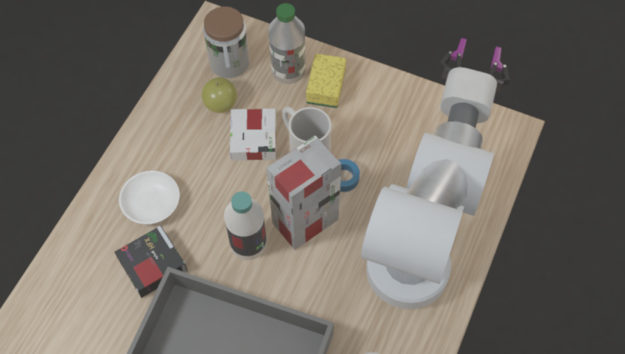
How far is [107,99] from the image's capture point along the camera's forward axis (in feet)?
8.22

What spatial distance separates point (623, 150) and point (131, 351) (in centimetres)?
168.3

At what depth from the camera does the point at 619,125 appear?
2.45 m

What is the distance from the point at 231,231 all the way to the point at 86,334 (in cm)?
27.1

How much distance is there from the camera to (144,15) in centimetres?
266.2

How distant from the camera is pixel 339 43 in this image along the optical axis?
2.60 metres

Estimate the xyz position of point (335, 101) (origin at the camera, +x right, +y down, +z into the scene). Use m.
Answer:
(0.040, -0.130, 1.465)

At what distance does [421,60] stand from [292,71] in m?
1.16

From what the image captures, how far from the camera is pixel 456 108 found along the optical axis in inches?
51.52

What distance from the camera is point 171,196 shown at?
1391 millimetres

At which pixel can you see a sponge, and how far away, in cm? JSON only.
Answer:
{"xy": [326, 80], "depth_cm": 146.9}

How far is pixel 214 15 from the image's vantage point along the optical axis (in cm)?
143.6

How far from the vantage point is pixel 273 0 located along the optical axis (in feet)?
8.82

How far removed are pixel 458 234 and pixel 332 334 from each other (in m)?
0.27

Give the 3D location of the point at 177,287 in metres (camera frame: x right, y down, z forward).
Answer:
(-0.210, 0.171, 1.318)

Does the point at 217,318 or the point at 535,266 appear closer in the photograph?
the point at 217,318

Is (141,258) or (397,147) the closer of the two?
(141,258)

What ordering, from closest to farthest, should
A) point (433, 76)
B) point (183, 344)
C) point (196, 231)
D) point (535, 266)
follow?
point (183, 344)
point (196, 231)
point (535, 266)
point (433, 76)
